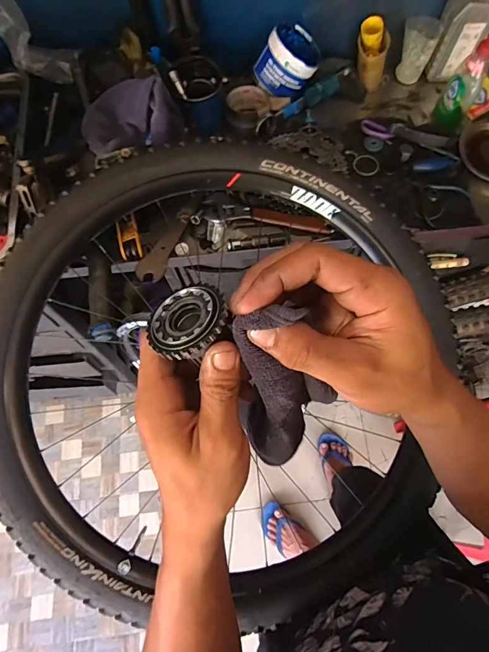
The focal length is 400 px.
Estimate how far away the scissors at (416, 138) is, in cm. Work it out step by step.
Edge pixels: (360, 122), (455, 149)
Actual span parallel to the image plane ≈ 19.1 cm
Span in pixels = √((455 − 360)² + (149 − 122)²) = 99 px
Distance = focal length × actual span / span in pixels = 400 × 19.1 / 99 = 77.2 cm
